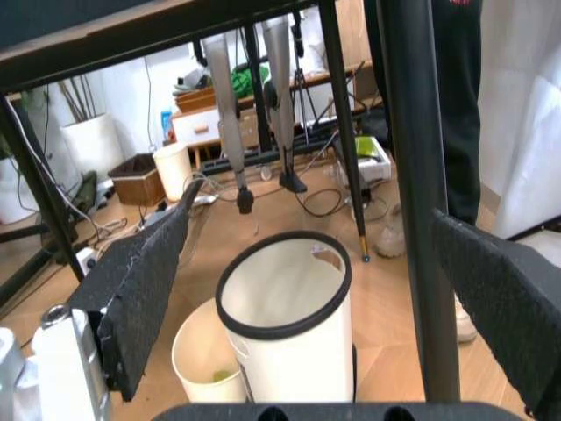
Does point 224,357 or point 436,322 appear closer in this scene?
point 436,322

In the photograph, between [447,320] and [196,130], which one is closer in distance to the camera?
[447,320]

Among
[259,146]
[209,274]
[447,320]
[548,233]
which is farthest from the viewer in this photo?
[259,146]

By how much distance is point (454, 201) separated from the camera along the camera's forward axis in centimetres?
88.3

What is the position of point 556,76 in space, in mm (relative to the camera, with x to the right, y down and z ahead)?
(850, -299, 856)

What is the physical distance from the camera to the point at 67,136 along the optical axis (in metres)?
2.30

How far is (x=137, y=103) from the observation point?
263.4 centimetres

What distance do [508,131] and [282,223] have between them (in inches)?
40.39

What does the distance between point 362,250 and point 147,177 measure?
5.237 feet

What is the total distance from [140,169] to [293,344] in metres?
2.28

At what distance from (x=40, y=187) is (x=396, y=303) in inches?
62.65

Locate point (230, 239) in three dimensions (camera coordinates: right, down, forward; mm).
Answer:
(-246, 124, 1547)

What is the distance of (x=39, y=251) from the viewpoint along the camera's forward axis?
1.74m

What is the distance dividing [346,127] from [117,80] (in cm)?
245.2

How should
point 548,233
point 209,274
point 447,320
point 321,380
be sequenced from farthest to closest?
point 209,274 → point 548,233 → point 321,380 → point 447,320

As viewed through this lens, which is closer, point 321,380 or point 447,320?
point 447,320

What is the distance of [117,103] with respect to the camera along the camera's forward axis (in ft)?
8.69

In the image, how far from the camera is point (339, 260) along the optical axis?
49.8 centimetres

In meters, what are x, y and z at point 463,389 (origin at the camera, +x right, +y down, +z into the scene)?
(0.476, 0.345, 0.712)

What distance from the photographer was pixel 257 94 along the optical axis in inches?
71.98

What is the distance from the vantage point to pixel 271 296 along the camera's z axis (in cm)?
57.0

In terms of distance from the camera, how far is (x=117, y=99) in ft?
8.66

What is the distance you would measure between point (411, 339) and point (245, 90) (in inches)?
71.19
